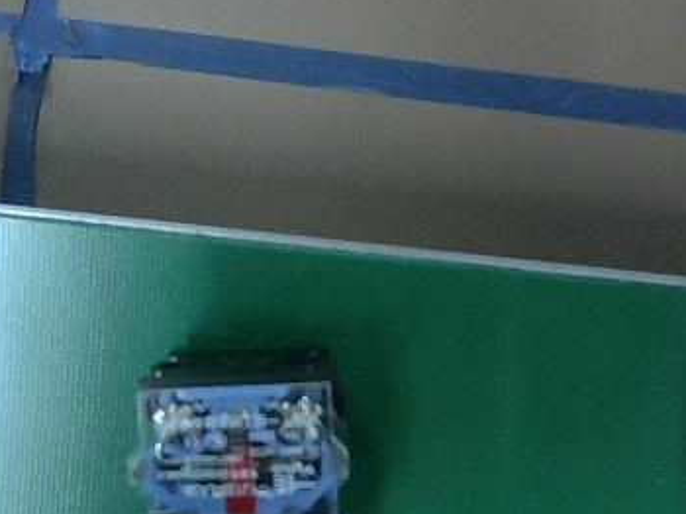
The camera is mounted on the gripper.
[request] Who's farther from the camera here, the spot at pixel x=416, y=507 or the spot at pixel x=42, y=95?
A. the spot at pixel x=42, y=95 B. the spot at pixel x=416, y=507
[reply] A. the spot at pixel x=42, y=95
[request] Depth check: which is nearer the camera, the spot at pixel x=57, y=114 or the spot at pixel x=473, y=310?
A. the spot at pixel x=473, y=310 B. the spot at pixel x=57, y=114
[reply] A. the spot at pixel x=473, y=310
[request] Estimate the true distance between the spot at pixel x=57, y=114 and the spot at pixel x=316, y=55.
A. 0.016 m B. 0.034 m C. 0.071 m D. 0.008 m
[reply] C. 0.071 m
[request] For this image, determine the depth of the spot at pixel x=675, y=257.
A. 0.152 m B. 0.247 m
[reply] B. 0.247 m
[request] I'm trying to tell which is farther from the camera, the spot at pixel x=208, y=430 or the spot at pixel x=316, y=55.
A. the spot at pixel x=208, y=430 B. the spot at pixel x=316, y=55
[reply] B. the spot at pixel x=316, y=55
